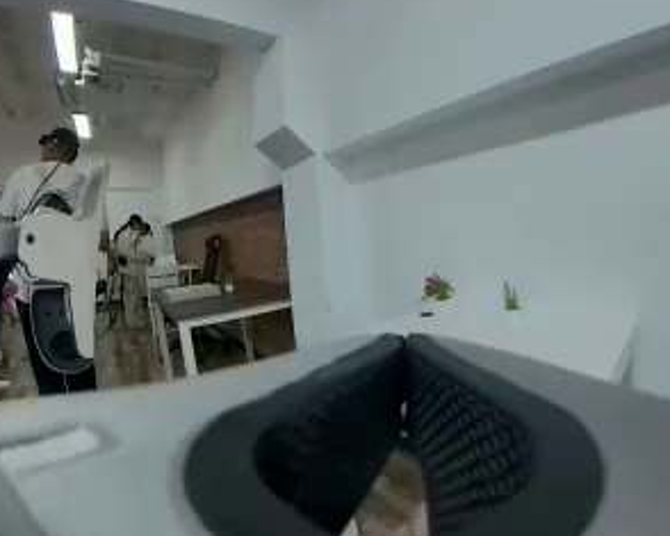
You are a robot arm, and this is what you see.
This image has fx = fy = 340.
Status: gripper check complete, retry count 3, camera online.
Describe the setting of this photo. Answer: It is an indoor workspace with white walls, a brick-patterned section, tables and bright ceiling lights.
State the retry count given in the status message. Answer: The retry count is 3.
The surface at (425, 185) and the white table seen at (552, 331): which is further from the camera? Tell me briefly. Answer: The surface at (425, 185) is the more distant one.
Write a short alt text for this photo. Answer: A wide view past a black two-fingered gripper into a white-walled workspace with tables, small plants and people in the background.
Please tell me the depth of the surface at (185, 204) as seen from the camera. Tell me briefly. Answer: Looks like 15 feet.
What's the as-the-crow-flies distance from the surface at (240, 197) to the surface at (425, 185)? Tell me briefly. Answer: Estimated: 6 feet.
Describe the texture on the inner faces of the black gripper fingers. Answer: The inner faces have a raised, grid-like texture.
